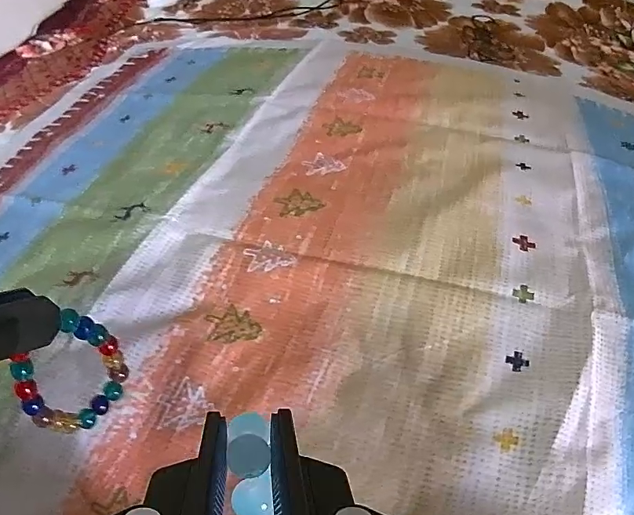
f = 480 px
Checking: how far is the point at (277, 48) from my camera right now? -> The camera is 67.6 centimetres from the point at (277, 48).
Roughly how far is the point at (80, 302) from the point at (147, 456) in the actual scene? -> approx 14.4 centimetres
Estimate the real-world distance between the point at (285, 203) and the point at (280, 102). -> About 19.2 centimetres apart.
